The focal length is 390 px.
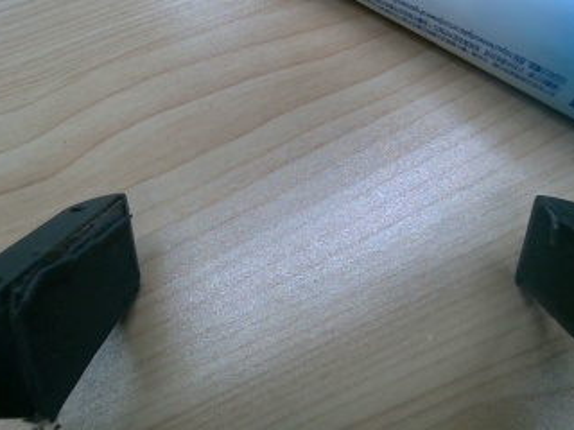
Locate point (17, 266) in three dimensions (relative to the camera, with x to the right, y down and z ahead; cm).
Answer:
(-4.1, 0.8, 6.0)

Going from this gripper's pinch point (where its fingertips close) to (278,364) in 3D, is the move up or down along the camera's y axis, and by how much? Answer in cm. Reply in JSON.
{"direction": "down", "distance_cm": 3.3}

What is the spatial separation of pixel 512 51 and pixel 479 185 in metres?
0.04

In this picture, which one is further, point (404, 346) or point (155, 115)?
point (155, 115)

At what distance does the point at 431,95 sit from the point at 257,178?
61 millimetres

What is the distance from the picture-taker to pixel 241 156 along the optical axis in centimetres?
11.3

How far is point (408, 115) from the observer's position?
0.12 metres

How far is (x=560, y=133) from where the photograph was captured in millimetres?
114

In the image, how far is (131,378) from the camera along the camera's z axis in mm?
93

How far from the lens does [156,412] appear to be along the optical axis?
0.293 feet

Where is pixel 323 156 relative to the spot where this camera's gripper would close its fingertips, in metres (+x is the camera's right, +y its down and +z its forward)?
(-0.004, -0.019, 0.002)

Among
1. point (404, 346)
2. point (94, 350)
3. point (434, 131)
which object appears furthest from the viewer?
point (434, 131)

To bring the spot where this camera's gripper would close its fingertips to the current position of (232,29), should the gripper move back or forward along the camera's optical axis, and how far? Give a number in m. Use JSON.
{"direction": "forward", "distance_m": 0.020}

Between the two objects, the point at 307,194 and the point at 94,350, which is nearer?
the point at 94,350

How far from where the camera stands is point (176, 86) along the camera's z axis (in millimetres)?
123

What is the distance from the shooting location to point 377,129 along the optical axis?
0.379 ft

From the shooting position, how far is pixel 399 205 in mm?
107

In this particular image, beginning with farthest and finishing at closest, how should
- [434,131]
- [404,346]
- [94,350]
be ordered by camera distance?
[434,131] → [404,346] → [94,350]

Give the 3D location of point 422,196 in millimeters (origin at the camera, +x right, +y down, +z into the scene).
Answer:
(38, -5, 108)

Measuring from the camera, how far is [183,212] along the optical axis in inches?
4.23

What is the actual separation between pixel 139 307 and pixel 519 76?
122 millimetres

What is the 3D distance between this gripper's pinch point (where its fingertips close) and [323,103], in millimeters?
38

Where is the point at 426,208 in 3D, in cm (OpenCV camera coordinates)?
(3.9, -0.2, 10.6)

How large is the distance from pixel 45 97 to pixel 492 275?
14.0 centimetres

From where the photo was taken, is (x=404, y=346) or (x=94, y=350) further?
(x=404, y=346)

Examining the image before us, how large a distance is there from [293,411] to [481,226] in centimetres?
6.8

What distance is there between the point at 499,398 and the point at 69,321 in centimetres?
9.3
